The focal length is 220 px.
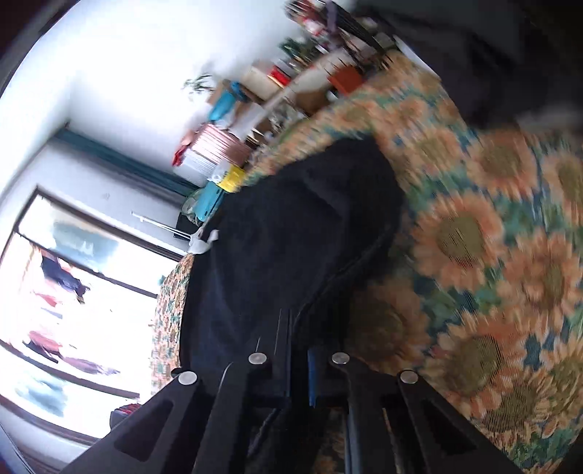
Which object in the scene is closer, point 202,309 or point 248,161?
point 202,309

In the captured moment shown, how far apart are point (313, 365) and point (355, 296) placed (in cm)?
12.1

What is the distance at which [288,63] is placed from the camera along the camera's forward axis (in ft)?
4.750

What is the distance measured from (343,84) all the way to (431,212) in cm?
177.8

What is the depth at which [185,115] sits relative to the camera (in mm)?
1904

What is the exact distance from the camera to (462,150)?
15.3cm

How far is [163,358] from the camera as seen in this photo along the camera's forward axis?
1.567 feet

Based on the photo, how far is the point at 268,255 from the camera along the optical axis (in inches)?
10.20

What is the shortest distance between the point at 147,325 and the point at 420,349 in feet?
9.603

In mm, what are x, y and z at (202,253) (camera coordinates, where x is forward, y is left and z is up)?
(382, 164, 1)

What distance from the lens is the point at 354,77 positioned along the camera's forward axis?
4.324 feet

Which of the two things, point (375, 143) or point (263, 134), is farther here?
point (263, 134)

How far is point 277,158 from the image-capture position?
0.371 metres

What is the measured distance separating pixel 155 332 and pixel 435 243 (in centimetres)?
76.8

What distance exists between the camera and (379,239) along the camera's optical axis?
175mm

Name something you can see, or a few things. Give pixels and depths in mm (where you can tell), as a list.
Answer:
- black garment (292, 226): 245 mm
- white tag (202, 243): 386 mm
- sunflower bedspread (474, 255): 128 mm
- large window (73, 310)

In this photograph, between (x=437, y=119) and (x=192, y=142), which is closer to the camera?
(x=437, y=119)

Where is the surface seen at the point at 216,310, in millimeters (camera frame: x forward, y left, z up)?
(305, 110, -81)
